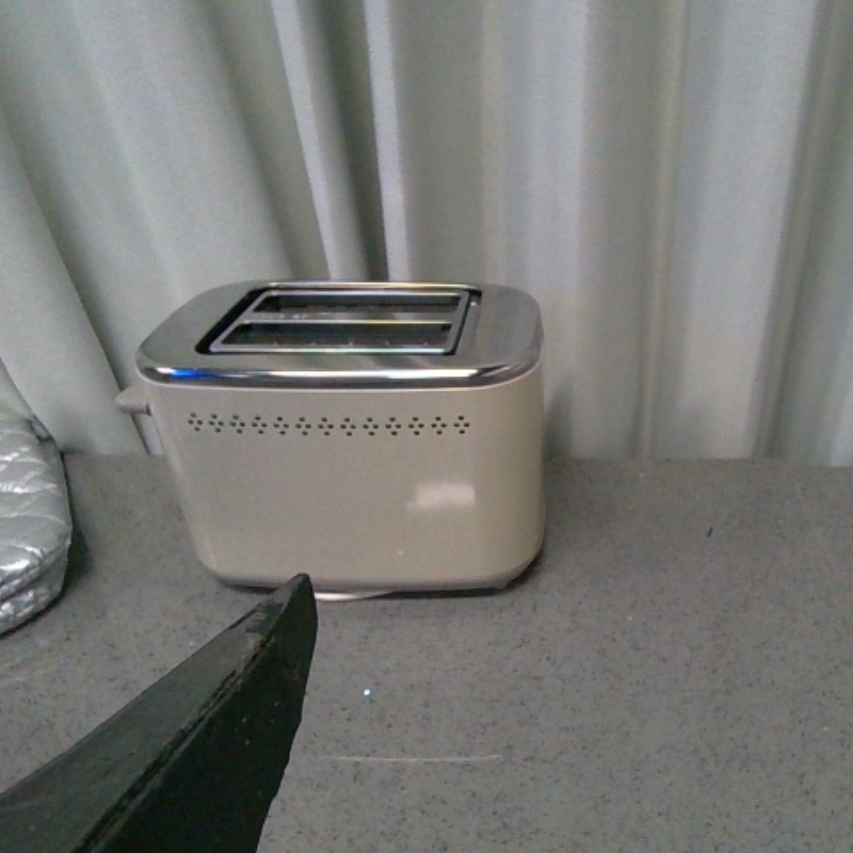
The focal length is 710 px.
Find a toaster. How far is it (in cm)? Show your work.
Position in the image: (352, 427)
Edges: (160, 438), (541, 438)
Size in the image = 541 - 160 = 381 px
True size ≈ 23.8 cm
Distance = focal length * true size / size in the image = 710 * 23.8 / 381 = 44.4 cm
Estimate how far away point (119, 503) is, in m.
0.606
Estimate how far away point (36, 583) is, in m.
0.482
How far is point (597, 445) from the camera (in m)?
0.678
